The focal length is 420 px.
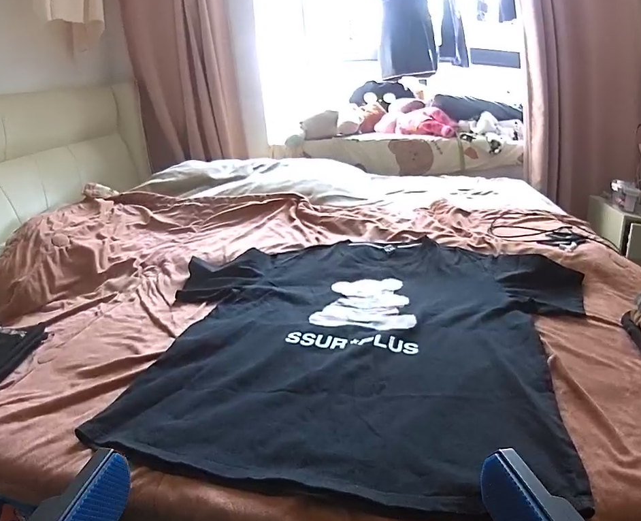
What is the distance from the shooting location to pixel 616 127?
1529 millimetres

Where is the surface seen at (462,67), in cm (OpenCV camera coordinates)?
(79.9, -112.6, 220.1)

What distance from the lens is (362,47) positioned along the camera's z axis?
2.34 metres

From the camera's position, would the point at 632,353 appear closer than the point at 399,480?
No

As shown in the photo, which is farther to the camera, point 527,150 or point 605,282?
point 527,150

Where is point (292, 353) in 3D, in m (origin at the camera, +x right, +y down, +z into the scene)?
(-0.037, 0.124, 0.568)

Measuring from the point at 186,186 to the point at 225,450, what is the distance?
1.26 metres

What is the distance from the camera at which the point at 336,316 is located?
2.243 ft

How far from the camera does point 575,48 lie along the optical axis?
1529 millimetres

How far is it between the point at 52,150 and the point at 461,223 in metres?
1.53

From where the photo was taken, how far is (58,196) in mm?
1478

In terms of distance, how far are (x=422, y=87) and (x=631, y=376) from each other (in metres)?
2.10

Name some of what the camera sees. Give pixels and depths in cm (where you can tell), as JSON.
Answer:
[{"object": "black T-shirt", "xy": [352, 377], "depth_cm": 51.5}, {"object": "brown bedspread", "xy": [93, 316]}]

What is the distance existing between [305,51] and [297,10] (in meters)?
0.27

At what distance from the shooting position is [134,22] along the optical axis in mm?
1938

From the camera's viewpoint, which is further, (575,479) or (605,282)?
(605,282)

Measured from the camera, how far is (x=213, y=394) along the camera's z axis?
49.5 cm

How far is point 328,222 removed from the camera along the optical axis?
1.17 metres
